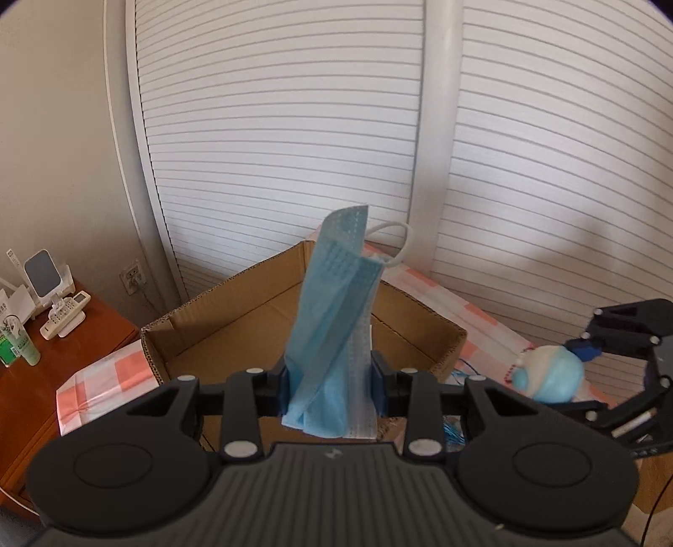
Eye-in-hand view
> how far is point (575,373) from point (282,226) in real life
Approximately 59.7 cm.
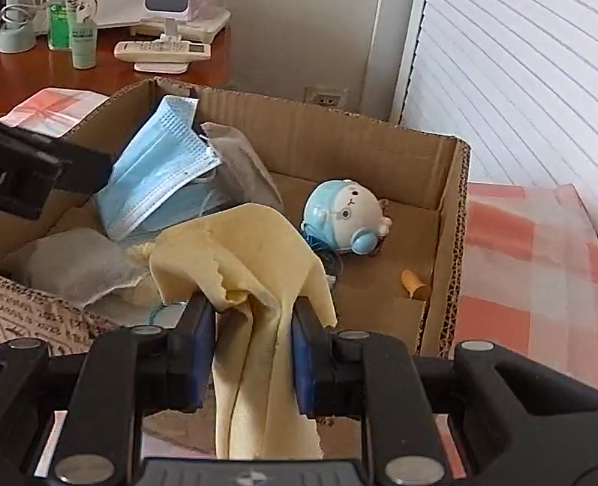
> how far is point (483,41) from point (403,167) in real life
Approximately 38.5 cm.
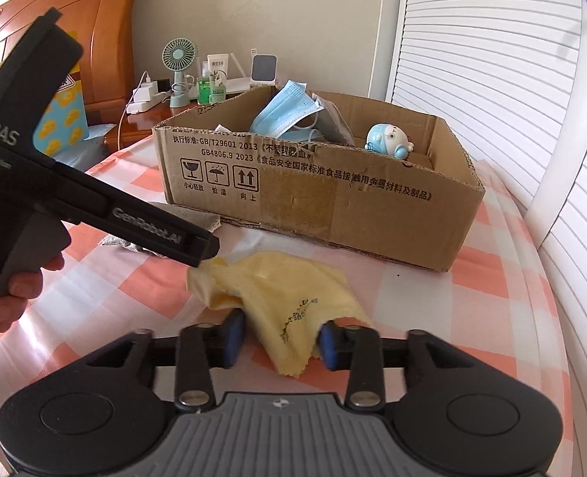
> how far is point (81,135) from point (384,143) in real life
Approximately 74.7 cm.
